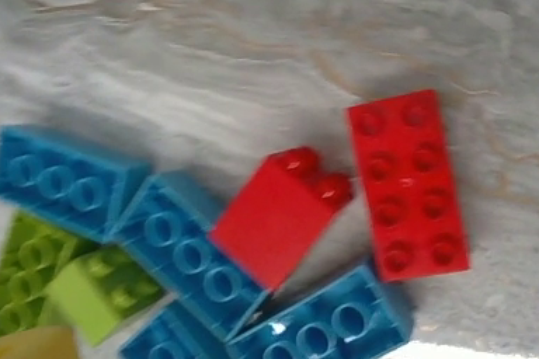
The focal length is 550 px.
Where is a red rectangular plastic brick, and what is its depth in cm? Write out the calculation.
Position in the image: (396, 132)
Endpoints: (390, 98), (426, 275)
Apparent size = sqrt((426 - 390)**2 + (275 - 98)**2) = 181 px
Actual size ~ 6.3 cm
Depth = focal length * actual size / apparent size = 550 * 6.3 / 181 = 19.1 cm
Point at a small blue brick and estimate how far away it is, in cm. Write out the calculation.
Position in the image: (75, 183)
Endpoints: (50, 221), (79, 139)
Apparent size = sqrt((79 - 50)**2 + (221 - 139)**2) = 87 px
Actual size ~ 3.6 cm
Depth = focal length * actual size / apparent size = 550 * 3.6 / 87 = 22.8 cm
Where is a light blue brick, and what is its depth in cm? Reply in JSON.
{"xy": [355, 319], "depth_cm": 20.1}
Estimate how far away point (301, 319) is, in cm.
20.6
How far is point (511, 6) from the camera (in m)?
0.196
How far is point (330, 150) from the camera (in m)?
0.217
